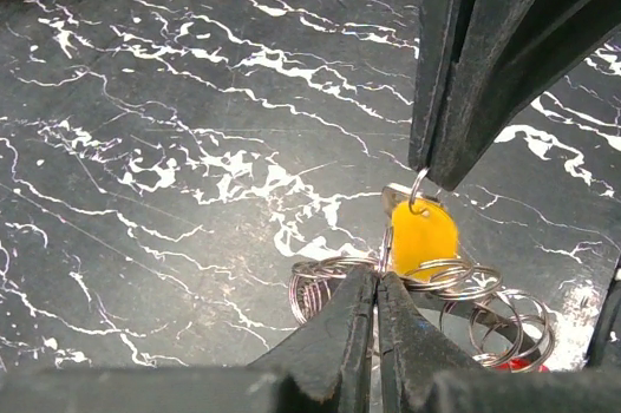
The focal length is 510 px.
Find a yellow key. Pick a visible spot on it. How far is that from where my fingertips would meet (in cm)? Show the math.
Where the fingertips would meet: pixel (374, 278), depth ≈ 14.9 cm
Yellow key: pixel (424, 230), depth ≈ 14.6 cm
Ahead = object depth - fingertip depth = 14.6 - 14.9 = -0.3 cm
Right of the fingertips ≈ 1.4 cm
Down from the fingertips ≈ -1.4 cm
Distance = sqrt(ahead^2 + right^2 + down^2) = sqrt((-0.3)^2 + 1.4^2 + (-1.4)^2) = 2.0 cm
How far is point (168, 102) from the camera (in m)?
0.409
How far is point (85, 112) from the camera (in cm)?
40.7
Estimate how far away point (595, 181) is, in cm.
36.7
